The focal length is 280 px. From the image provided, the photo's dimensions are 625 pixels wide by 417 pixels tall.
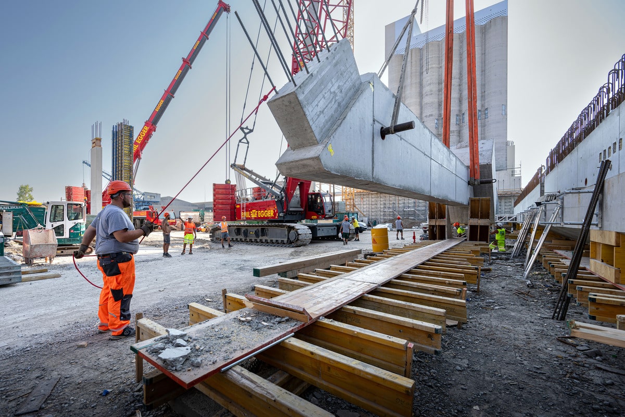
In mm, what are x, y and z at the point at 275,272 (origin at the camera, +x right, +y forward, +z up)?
(-651, 4961, -1140)

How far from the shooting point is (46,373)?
2.58 meters

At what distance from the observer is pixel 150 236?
21.4 m

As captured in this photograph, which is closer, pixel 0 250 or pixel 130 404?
pixel 130 404

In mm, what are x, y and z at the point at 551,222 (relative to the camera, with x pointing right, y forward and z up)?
(5720, 6703, -331)

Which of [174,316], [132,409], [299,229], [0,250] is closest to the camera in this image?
[132,409]

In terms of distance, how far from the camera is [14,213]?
13.8 metres

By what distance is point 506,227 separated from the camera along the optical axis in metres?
20.8

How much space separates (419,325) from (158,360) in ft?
5.98

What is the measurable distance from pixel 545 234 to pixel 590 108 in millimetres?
3258

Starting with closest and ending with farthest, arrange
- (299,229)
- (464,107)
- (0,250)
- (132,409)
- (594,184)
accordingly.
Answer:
(132,409) < (594,184) < (0,250) < (299,229) < (464,107)

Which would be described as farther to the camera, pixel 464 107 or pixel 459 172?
pixel 464 107

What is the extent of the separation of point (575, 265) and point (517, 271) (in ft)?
11.6

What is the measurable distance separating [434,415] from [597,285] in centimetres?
411

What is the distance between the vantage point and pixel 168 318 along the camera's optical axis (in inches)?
157

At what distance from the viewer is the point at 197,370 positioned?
159 cm

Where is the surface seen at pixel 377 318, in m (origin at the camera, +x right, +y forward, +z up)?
(0.55, 2.38, -0.93)

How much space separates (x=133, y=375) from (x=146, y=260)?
340 inches

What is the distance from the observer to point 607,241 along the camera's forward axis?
176 inches

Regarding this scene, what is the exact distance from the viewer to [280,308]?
7.73ft

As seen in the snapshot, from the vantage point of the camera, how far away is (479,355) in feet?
9.70

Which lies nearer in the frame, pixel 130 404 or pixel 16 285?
pixel 130 404

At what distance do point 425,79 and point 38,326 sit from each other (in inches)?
1750
